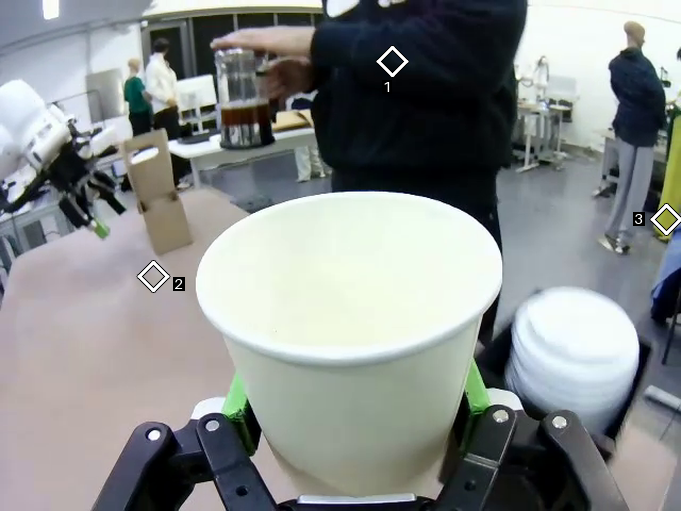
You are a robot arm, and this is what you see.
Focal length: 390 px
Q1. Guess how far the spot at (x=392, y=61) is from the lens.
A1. 0.46 meters.

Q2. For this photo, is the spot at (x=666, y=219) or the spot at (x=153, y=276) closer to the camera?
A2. The spot at (x=153, y=276).

